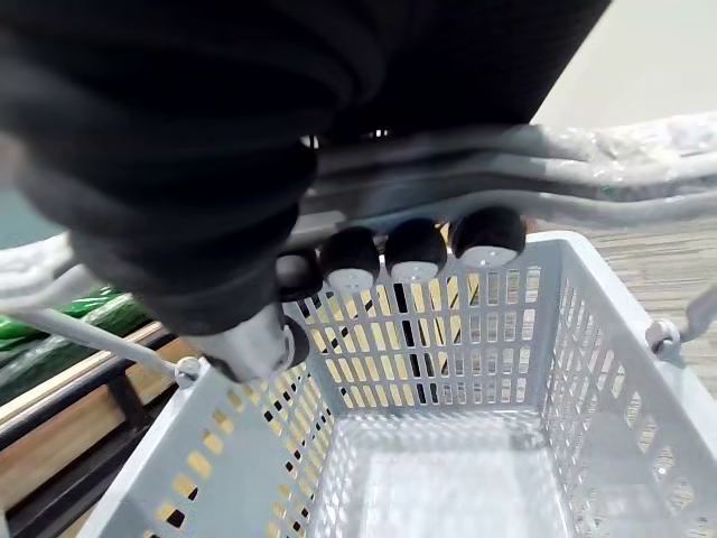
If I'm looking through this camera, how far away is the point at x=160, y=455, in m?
0.172 m from the camera.

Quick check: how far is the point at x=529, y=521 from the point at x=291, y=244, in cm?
approx 32.2 cm

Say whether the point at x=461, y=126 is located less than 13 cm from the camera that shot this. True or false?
True

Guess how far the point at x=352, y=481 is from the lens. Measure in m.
Roughly 0.342 m.

